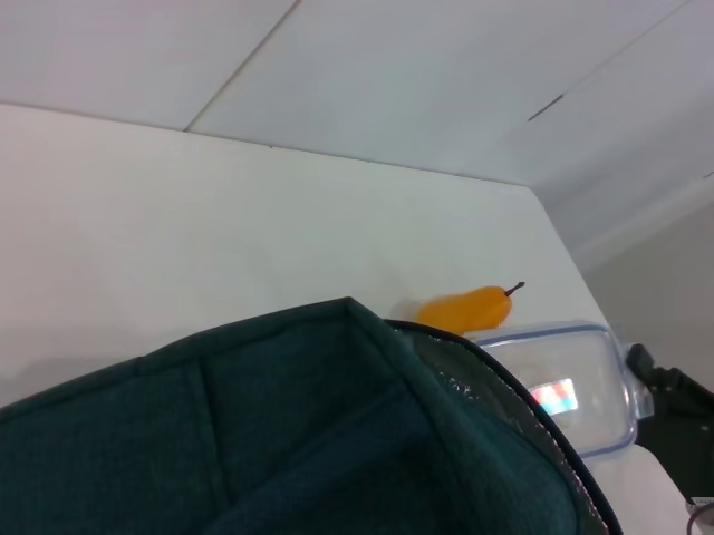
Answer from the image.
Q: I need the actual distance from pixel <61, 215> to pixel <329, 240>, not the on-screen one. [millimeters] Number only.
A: 228
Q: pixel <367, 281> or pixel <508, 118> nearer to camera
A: pixel <367, 281>
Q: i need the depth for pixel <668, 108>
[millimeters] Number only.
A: 859
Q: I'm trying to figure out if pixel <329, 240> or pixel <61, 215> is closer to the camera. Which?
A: pixel <61, 215>
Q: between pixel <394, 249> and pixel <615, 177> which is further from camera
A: pixel <615, 177>
